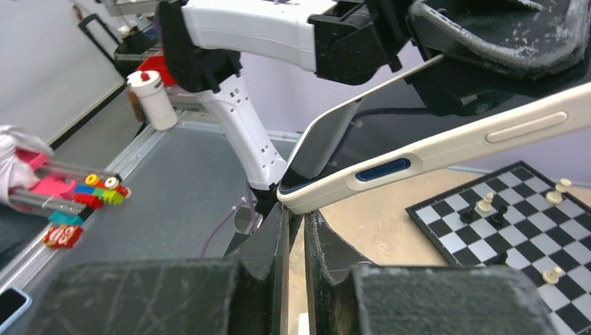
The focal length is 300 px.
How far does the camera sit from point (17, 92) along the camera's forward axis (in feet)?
6.72

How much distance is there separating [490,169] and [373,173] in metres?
0.75

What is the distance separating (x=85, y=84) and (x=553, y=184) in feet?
10.09

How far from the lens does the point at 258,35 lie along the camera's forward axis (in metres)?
0.32

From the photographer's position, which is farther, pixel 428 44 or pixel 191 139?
pixel 191 139

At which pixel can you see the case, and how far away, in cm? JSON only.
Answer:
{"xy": [446, 143], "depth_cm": 9.3}

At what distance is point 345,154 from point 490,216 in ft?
1.95

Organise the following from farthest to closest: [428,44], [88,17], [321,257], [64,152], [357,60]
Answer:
[64,152] → [88,17] → [357,60] → [428,44] → [321,257]

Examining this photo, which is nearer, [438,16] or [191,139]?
[438,16]

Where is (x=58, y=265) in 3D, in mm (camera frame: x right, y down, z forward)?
(-522, 201, 642)

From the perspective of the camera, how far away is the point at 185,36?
0.37 m

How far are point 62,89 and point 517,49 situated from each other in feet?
9.85

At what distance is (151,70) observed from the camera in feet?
4.01

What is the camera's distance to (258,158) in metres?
0.50

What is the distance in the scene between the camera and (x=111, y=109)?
2.67 meters

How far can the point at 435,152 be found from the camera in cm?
9.6

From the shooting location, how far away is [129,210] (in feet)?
2.39

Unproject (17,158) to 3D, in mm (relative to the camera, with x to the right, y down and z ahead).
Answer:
(-765, -35, 807)
